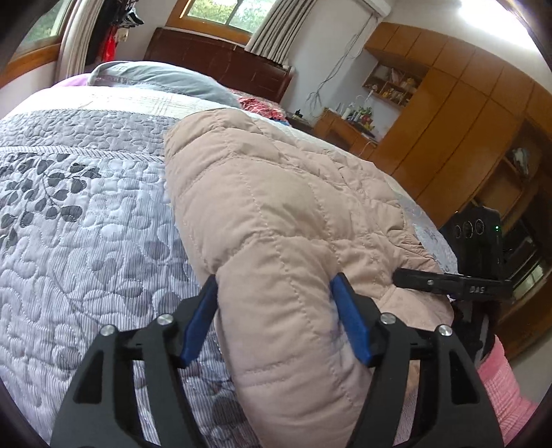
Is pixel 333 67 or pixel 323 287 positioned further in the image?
pixel 333 67

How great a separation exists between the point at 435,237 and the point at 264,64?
253.1 centimetres

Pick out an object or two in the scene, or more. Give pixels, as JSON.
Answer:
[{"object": "grey quilted bed", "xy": [86, 224]}]

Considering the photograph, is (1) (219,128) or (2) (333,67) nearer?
(1) (219,128)

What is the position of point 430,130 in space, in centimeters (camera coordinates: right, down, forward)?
(142.5, -90.3, 145.9)

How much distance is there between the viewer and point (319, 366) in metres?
0.08

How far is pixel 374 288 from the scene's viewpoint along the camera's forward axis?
144 mm

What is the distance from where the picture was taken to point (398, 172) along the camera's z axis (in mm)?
1780

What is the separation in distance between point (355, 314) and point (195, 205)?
0.11m

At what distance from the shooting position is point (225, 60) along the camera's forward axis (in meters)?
1.83

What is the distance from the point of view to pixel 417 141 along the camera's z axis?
5.191ft

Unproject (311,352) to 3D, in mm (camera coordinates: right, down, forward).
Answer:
(15, 55, 81)

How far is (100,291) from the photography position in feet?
0.36

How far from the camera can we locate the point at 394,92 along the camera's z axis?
84.18 inches

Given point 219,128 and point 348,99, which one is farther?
point 348,99

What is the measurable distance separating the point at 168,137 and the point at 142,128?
132mm

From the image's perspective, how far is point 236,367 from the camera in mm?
88

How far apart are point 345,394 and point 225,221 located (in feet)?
0.36
